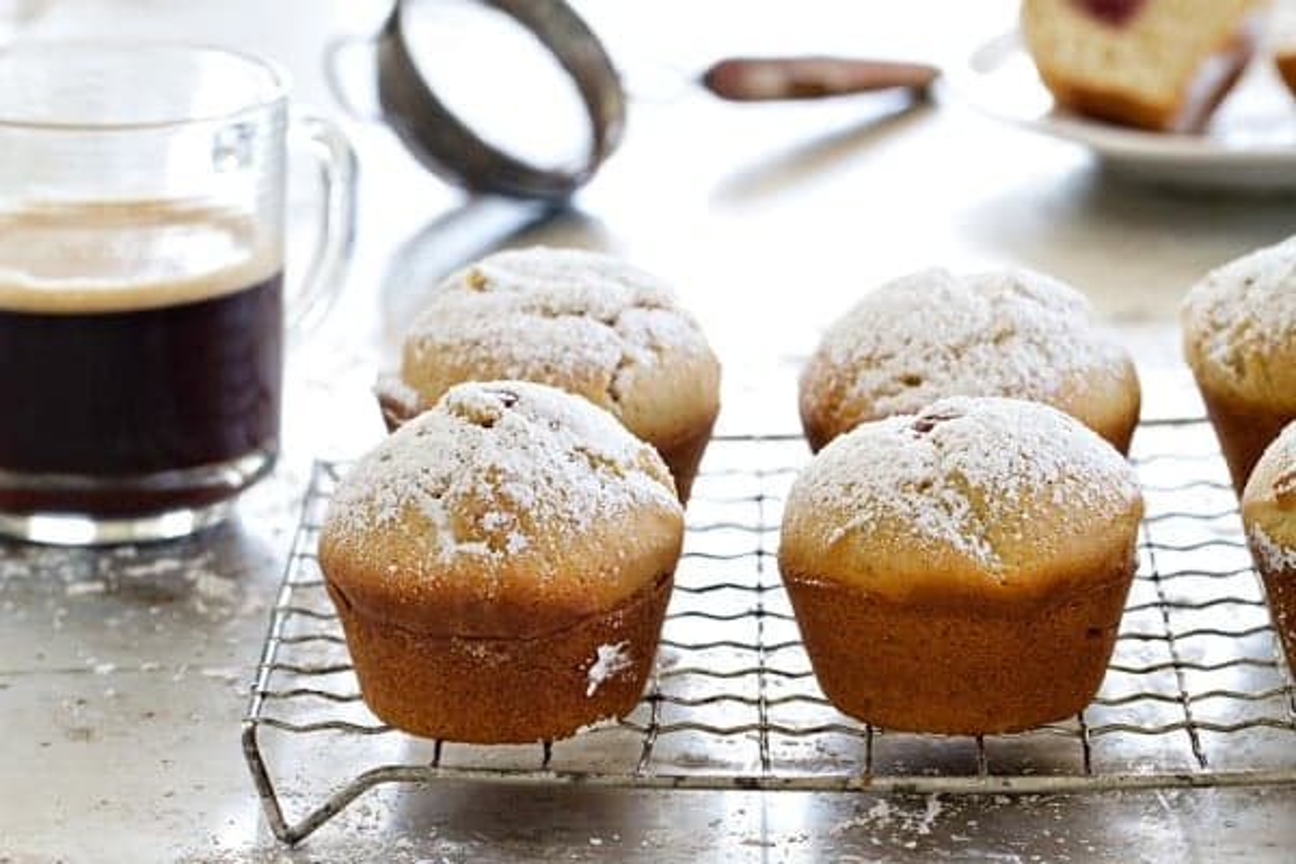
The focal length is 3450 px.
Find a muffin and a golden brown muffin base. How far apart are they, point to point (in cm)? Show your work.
Muffin: at (960, 567), depth ≈ 66.4 cm
Golden brown muffin base: at (957, 655), depth ≈ 67.4 cm
Difference across the image ≈ 1.8 cm
Depth difference = 67.4 − 66.4 = 1.0 cm
Distance = √(difference across the image² + depth difference²) = √(1.8² + 1.0²) = 2.1 cm
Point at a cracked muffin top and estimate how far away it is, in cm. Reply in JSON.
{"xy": [502, 515], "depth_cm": 66.8}
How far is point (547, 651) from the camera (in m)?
0.672
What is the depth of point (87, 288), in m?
0.772
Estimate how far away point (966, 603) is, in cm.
66.7
